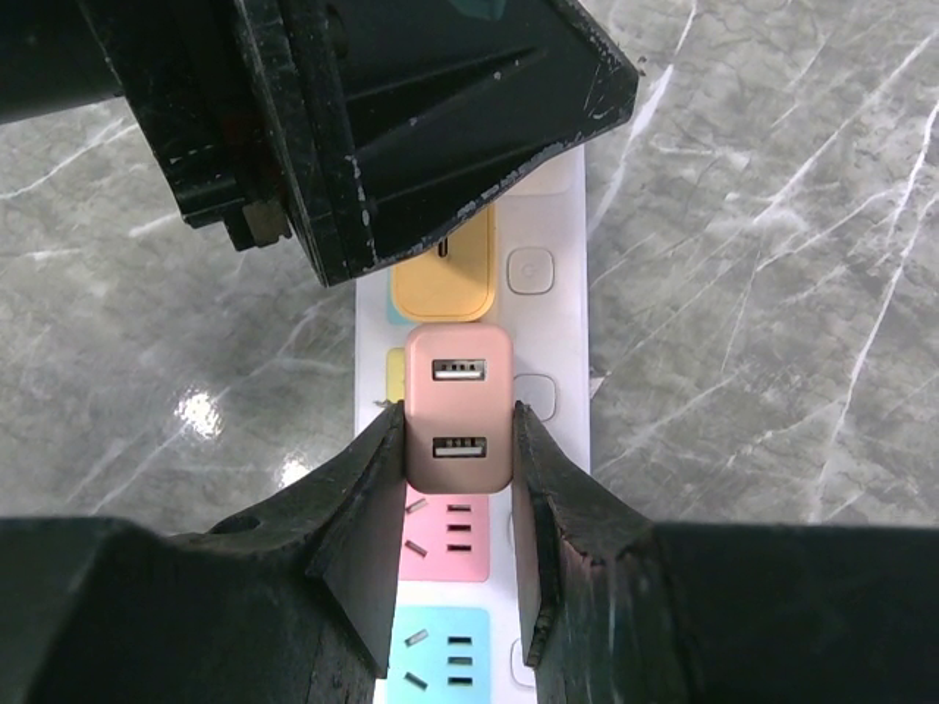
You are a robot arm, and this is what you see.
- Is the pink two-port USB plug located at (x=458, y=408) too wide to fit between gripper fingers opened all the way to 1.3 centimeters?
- Yes.
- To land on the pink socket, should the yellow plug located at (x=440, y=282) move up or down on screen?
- Down.
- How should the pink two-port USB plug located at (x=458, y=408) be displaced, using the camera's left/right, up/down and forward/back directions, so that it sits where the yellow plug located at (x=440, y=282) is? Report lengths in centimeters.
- Left: 0.5 centimeters, up: 3.1 centimeters and forward: 1.2 centimeters.
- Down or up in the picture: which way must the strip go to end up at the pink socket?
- Down.
